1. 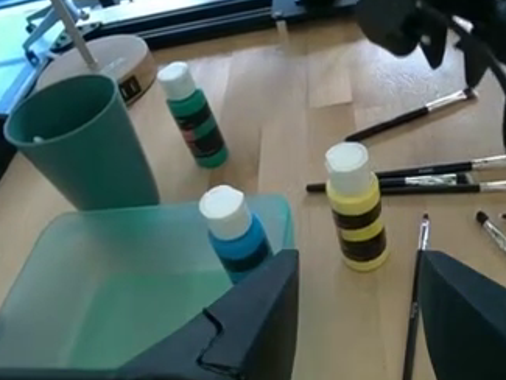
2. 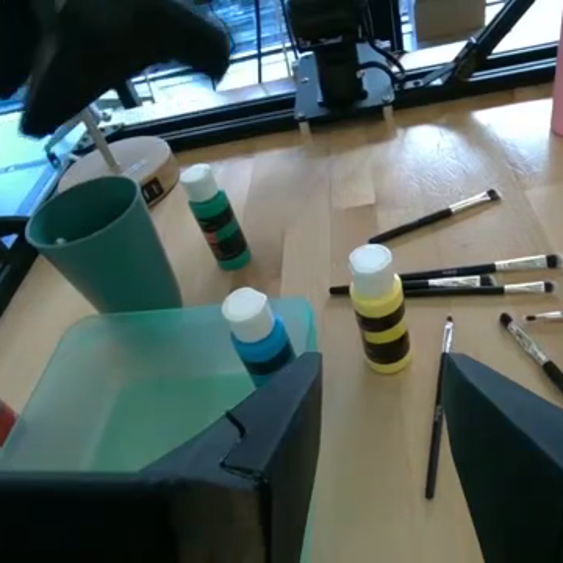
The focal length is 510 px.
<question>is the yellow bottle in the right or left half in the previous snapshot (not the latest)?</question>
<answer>Right.</answer>
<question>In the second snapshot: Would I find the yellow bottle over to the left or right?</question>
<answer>Right.</answer>
